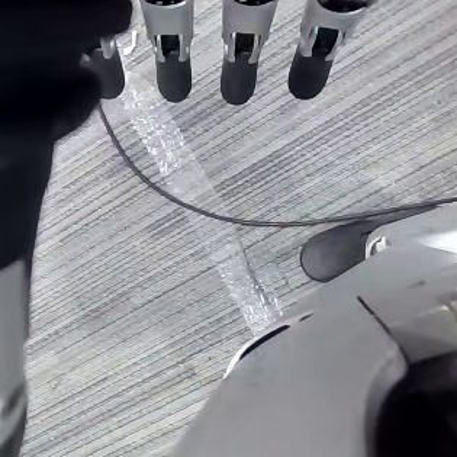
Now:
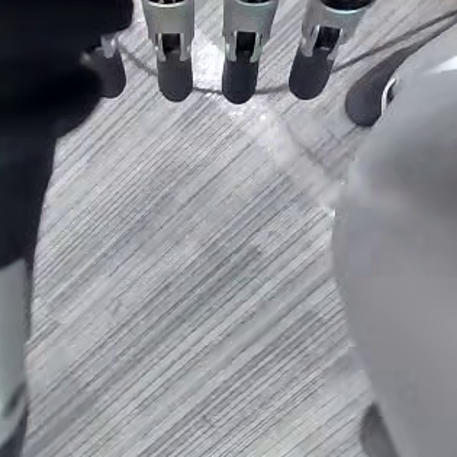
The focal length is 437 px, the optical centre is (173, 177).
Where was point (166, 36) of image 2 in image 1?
on the gripper
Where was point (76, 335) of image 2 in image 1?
hidden
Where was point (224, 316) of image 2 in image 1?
[151, 421]
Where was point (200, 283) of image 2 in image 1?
[137, 385]
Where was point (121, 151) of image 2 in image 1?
[90, 241]
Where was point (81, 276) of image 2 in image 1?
[32, 346]
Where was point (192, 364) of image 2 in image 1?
[114, 455]
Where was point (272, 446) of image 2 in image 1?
out of view
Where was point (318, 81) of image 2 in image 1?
on the gripper
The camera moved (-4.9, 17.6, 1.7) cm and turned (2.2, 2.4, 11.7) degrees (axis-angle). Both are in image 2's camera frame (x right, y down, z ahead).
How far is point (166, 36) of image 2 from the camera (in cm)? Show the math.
Same point in image 1: it moves with the camera, so can't triangulate
Depth ≈ 14.7 cm
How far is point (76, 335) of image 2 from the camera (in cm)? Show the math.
Same point in image 1: hidden, so can't triangulate
Depth ≈ 61.1 cm
